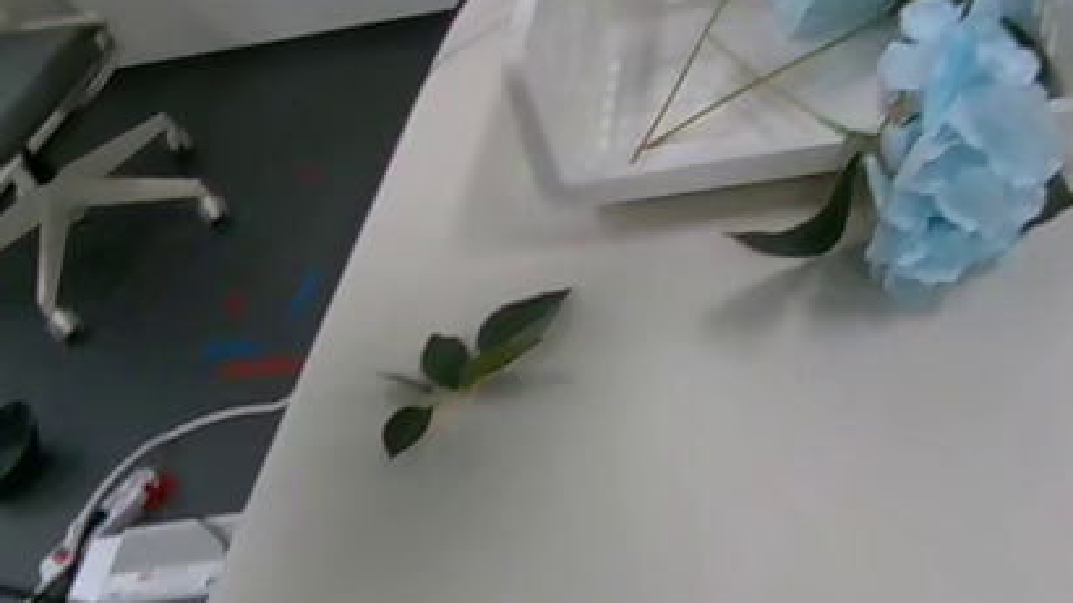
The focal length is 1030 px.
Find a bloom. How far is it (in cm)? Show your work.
Position in the image: (980, 150)
Edge pixels: (964, 11), (964, 272)
Size in pixels = 272 - 11 = 261 px
True size ≈ 14.4 cm
Depth = focal length * true size / size in pixels = 1030 * 14.4 / 261 = 56.8 cm
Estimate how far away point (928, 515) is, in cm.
49.3
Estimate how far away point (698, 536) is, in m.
0.52
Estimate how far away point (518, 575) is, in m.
0.53
